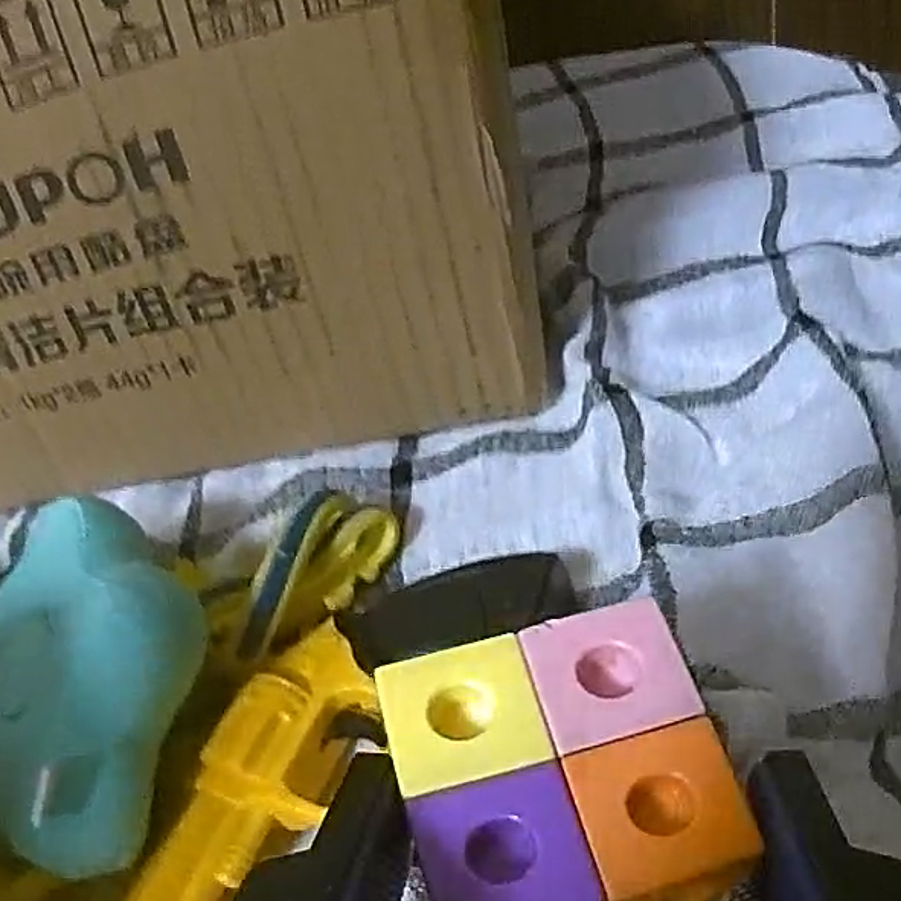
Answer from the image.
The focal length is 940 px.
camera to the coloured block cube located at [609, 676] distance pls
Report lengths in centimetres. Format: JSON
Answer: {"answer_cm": 12.1}
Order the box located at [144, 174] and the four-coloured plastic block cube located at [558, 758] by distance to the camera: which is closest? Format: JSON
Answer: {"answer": "four-coloured plastic block cube"}
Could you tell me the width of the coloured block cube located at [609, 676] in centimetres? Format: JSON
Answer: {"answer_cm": 1.9}
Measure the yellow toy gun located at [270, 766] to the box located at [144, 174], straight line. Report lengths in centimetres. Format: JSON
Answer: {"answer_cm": 11.9}
